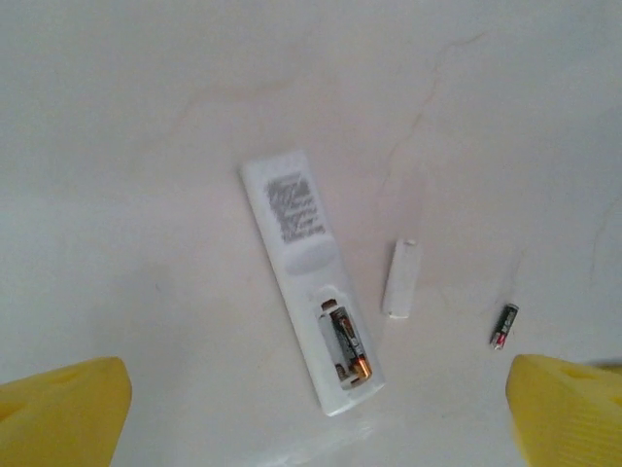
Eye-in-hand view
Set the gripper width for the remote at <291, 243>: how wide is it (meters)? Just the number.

0.048

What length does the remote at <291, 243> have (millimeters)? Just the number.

180

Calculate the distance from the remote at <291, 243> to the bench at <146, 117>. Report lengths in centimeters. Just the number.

12.5

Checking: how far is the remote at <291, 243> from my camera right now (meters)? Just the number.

0.261

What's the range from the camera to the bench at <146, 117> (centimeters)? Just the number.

24.6

